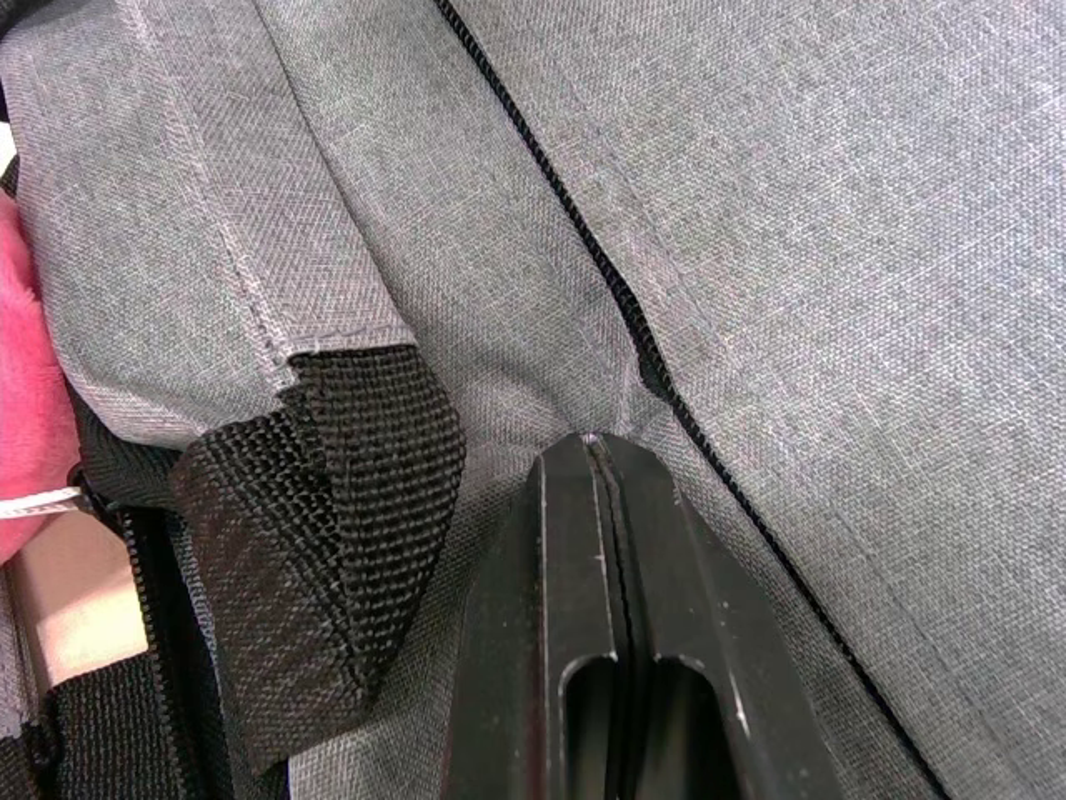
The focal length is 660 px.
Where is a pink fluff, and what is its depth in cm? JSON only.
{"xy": [35, 454], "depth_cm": 10.0}
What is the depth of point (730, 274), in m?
0.092
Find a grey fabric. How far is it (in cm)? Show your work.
Location: (202, 254)
Edges: (38, 264), (310, 134)
Span in pixels = √((310 − 38)² + (264 − 134)²) = 301 px
Real span ≈ 4.8 cm
Distance = focal length × real span / span in pixels = 660 × 4.8 / 301 = 10.5 cm
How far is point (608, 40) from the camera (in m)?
0.097
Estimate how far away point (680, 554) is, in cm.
6.8
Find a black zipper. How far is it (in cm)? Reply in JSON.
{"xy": [657, 375], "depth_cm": 9.6}
